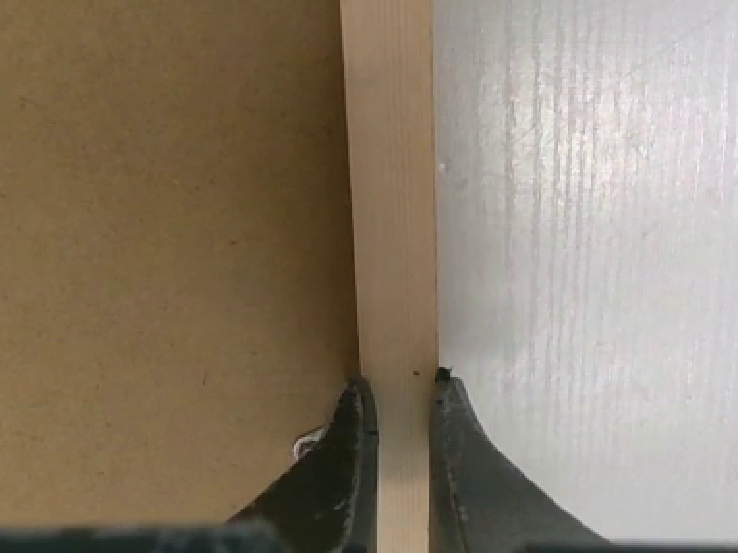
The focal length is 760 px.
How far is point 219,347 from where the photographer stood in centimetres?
16.4

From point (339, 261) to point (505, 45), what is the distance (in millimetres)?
54

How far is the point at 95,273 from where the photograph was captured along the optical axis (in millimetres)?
158

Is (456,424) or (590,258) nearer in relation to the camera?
(456,424)

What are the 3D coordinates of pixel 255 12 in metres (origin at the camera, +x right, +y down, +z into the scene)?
(-0.021, -0.049, 0.141)

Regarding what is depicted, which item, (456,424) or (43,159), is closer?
(456,424)

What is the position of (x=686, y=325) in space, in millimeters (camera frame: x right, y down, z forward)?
(69, 11, 157)

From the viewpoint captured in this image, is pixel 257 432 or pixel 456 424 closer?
pixel 456 424

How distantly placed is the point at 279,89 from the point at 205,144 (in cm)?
1.8

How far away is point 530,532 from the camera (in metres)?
0.073

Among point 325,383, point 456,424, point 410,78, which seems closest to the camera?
point 456,424

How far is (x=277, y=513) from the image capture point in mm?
81

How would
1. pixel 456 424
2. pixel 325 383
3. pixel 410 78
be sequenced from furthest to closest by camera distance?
pixel 325 383 → pixel 410 78 → pixel 456 424

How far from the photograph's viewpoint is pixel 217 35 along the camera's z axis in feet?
0.468

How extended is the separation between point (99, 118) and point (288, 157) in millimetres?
37

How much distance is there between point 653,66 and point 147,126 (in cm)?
9.8

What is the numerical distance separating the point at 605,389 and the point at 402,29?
88 millimetres

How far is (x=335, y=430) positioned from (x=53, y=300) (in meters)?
0.081

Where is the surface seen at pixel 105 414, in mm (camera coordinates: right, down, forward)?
(-59, 31, 169)

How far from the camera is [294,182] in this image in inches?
5.98

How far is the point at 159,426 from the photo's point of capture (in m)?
0.170

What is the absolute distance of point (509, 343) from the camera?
160mm

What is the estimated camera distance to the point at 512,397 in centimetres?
16.5
